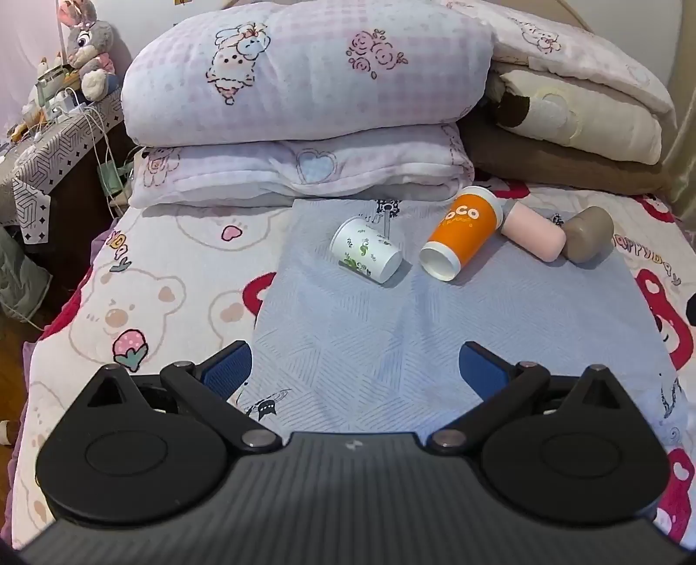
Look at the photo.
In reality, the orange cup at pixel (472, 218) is 7 centimeters wide.
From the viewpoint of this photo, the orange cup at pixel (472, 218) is 42 centimeters away.
